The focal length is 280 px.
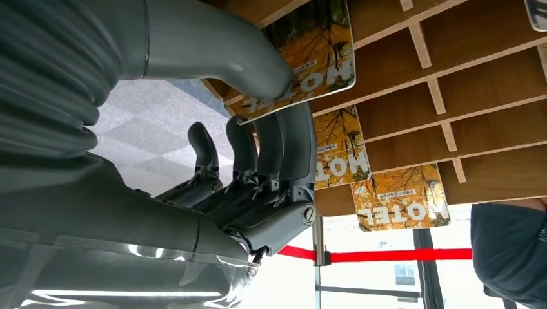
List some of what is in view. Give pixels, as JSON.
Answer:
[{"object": "rack", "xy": [489, 58]}]

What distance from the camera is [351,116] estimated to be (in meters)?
0.129
